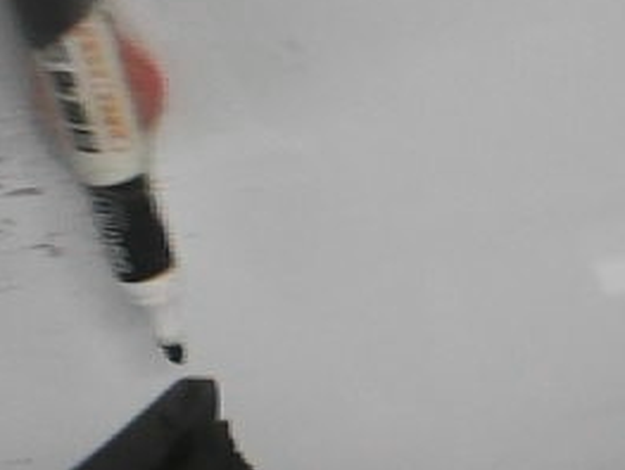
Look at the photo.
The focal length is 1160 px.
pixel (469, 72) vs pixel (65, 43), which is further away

pixel (469, 72)

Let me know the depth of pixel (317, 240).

around 31.9 centimetres

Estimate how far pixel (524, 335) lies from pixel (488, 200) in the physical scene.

around 4.8 centimetres

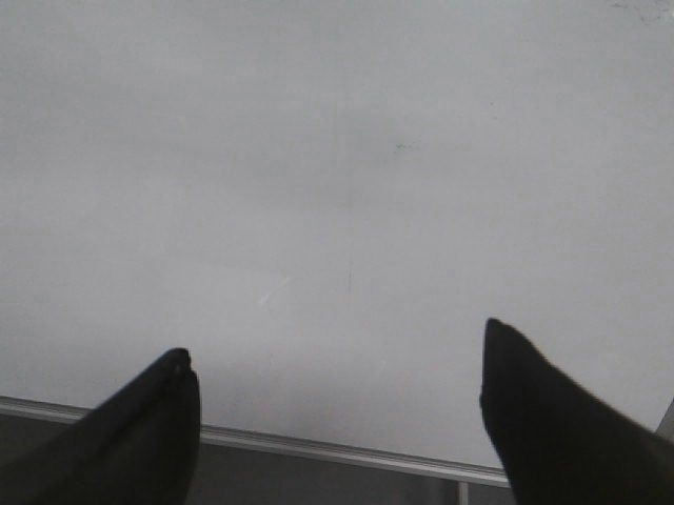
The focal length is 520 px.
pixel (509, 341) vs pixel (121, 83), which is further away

pixel (121, 83)

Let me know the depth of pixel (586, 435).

around 7.6 centimetres

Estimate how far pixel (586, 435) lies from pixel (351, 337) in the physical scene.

around 29.4 centimetres

